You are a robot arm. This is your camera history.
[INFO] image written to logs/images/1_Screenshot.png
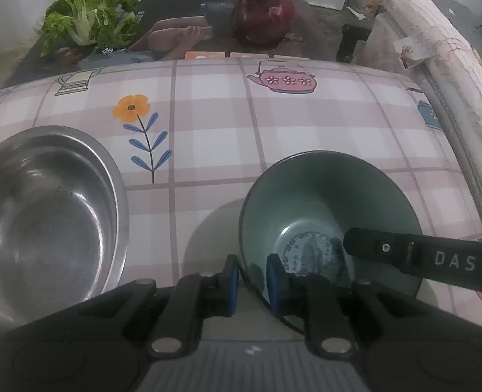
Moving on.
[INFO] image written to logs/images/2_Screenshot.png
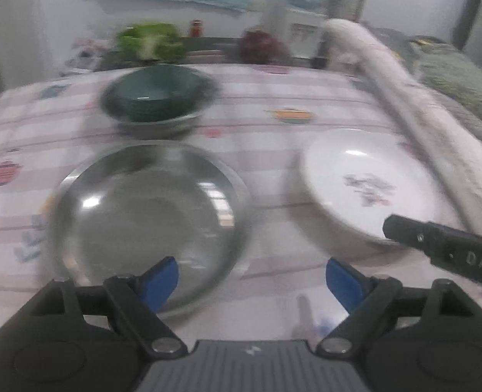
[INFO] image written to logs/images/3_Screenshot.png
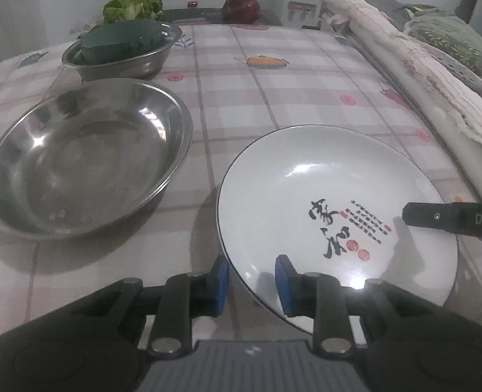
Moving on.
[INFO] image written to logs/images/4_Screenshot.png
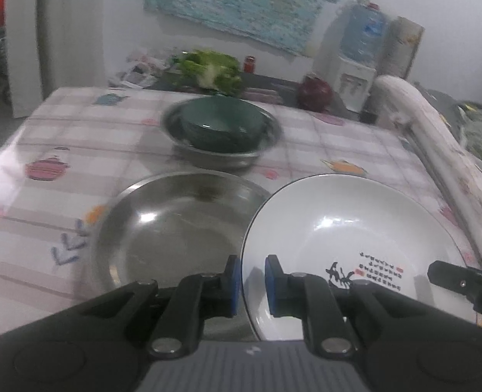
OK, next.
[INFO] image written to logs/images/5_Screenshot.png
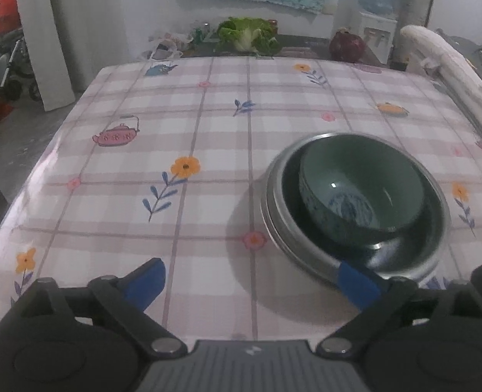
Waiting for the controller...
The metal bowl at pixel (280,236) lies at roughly 22.6 cm from the camera.
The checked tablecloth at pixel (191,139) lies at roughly 38.1 cm from the camera.
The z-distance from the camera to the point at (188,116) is 42.0 cm.
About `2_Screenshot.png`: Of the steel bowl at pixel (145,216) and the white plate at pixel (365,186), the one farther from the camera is the white plate.
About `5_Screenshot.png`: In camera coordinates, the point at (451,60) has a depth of 52.5 cm.
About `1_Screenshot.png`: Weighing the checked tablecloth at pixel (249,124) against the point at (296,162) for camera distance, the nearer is the point at (296,162).
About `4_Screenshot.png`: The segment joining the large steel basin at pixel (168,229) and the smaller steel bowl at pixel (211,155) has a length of 10.1 cm.
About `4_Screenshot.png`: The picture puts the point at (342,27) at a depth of 171.6 cm.
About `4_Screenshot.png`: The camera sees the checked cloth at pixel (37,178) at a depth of 31.9 cm.
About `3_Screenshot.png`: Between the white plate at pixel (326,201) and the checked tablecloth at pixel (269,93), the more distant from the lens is the checked tablecloth.
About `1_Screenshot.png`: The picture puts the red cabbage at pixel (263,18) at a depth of 34.7 cm.
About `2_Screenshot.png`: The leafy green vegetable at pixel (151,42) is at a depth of 60.9 cm.
